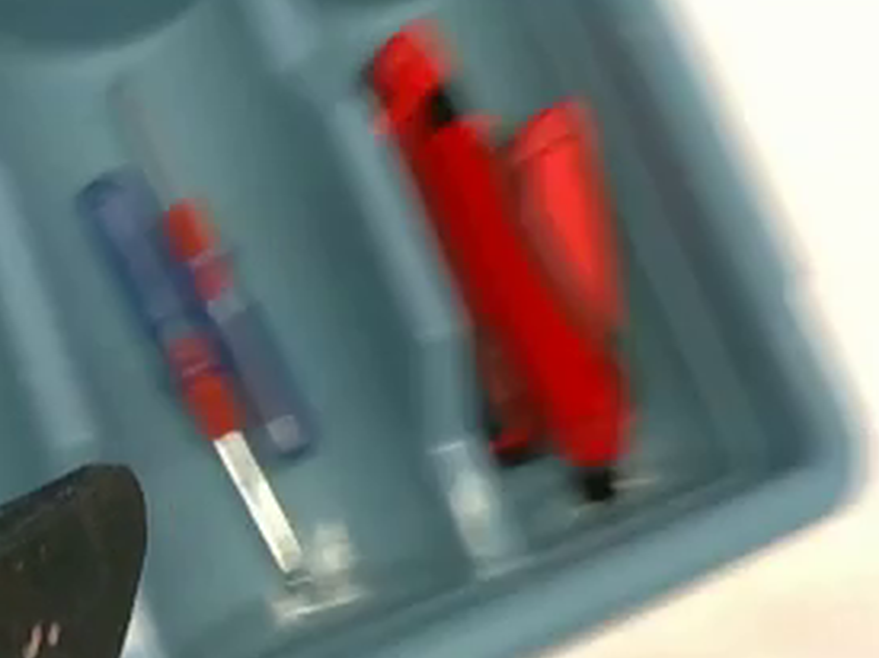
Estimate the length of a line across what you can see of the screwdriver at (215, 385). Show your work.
Real size ≈ 15.1 cm
Edge pixels: (103, 175), (303, 550)
Size in pixels = √((303 - 103)² + (550 - 175)²) = 425 px
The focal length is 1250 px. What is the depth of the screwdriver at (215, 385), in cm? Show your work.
Depth = focal length × real size / size in pixels = 1250 × 15.1 / 425 = 44.4 cm
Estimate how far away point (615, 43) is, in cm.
48.4
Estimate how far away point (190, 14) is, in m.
0.466
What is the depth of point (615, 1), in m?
0.484
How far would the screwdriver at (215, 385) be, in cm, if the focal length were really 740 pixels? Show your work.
Depth = focal length × real size / size in pixels = 740 × 15.1 / 425 = 26.3 cm
